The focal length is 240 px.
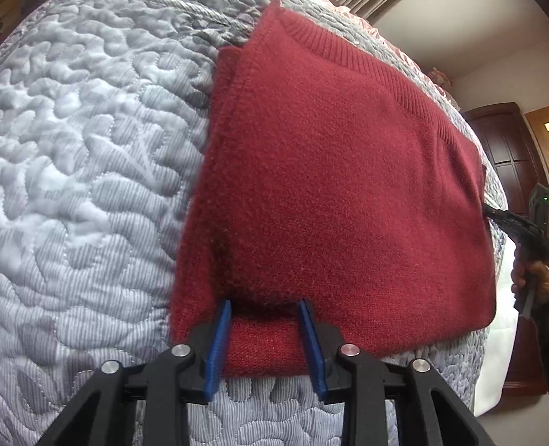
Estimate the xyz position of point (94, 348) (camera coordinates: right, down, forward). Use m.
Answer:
(-0.077, 0.052, 0.072)

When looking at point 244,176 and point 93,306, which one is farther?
point 244,176

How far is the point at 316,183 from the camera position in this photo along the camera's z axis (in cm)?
14.0

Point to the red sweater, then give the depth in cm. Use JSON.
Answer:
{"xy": [335, 195], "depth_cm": 14.6}

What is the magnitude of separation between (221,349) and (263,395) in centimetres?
5.7

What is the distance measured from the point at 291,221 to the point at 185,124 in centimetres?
8.1

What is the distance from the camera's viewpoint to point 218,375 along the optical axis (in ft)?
0.23

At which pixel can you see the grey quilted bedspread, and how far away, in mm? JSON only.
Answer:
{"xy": [67, 180], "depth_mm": 80}

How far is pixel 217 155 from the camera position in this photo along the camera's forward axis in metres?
0.11

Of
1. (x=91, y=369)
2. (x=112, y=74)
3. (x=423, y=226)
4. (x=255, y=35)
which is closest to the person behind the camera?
(x=91, y=369)

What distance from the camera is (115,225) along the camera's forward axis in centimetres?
8.9

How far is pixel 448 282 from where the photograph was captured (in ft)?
0.67

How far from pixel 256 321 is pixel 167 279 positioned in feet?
0.16

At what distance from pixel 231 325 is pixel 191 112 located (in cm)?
11.9

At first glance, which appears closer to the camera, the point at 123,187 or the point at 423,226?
the point at 123,187

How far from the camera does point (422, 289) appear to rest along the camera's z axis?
0.18 meters

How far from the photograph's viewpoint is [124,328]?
8.0cm

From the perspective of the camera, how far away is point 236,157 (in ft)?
0.39

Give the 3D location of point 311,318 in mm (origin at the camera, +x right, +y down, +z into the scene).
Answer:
(16, 40, 96)
